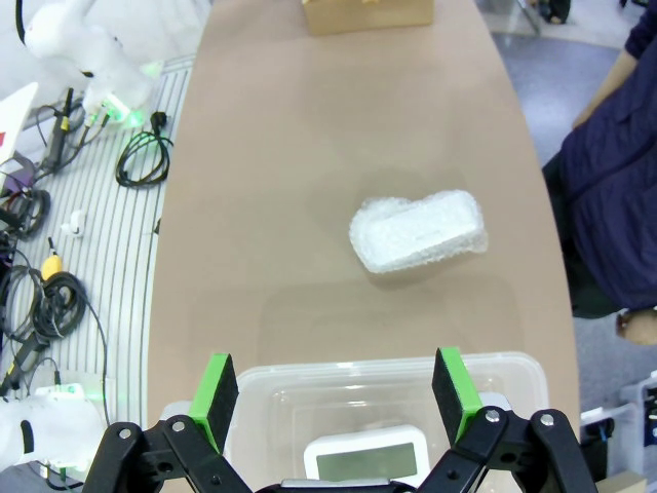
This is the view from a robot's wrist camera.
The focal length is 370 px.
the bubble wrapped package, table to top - 85mm.
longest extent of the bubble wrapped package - 156mm.
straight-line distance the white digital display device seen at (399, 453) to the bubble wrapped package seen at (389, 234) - 244mm.
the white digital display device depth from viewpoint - 365mm.
